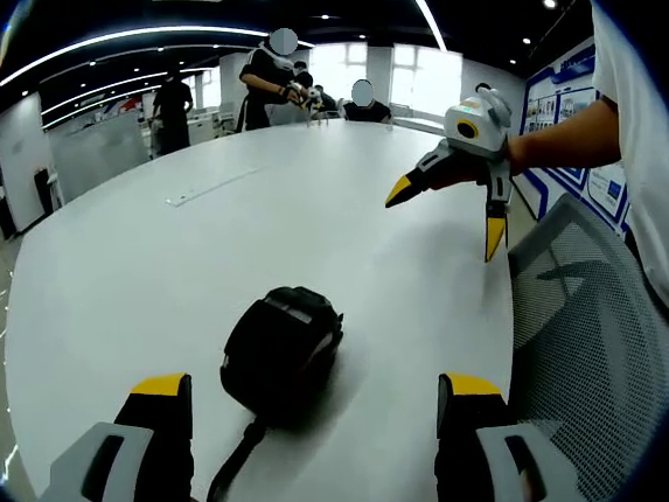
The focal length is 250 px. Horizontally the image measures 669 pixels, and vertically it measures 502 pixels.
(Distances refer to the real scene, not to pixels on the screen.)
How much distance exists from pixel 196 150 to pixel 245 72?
783 millimetres

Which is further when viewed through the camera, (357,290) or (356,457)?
(357,290)

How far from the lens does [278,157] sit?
0.696m

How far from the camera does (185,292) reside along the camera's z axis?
0.781 feet

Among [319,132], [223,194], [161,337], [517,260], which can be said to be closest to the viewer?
[161,337]

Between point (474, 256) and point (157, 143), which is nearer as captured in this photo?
point (474, 256)

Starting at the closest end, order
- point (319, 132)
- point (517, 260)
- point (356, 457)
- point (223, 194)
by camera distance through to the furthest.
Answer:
point (356, 457), point (517, 260), point (223, 194), point (319, 132)

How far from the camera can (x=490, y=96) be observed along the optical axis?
0.196 metres

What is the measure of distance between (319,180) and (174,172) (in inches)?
18.04

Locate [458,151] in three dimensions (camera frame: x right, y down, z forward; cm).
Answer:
(15.6, -12.8, 26.8)

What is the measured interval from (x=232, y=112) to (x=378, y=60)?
349.4 cm

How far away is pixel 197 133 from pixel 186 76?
356.8cm

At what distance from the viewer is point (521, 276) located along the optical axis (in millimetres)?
316

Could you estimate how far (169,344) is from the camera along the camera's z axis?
182 millimetres

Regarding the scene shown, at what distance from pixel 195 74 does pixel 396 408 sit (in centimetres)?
734.4

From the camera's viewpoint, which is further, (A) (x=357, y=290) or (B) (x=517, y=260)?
(B) (x=517, y=260)

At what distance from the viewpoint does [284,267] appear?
0.285m

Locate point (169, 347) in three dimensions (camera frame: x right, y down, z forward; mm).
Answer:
(-152, 87, 180)

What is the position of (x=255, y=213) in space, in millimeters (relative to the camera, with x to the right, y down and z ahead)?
(-131, -64, 394)

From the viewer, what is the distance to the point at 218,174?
0.565m

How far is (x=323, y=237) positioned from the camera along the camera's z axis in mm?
344

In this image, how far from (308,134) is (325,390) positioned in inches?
43.61

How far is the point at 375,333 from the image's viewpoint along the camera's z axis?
217 millimetres
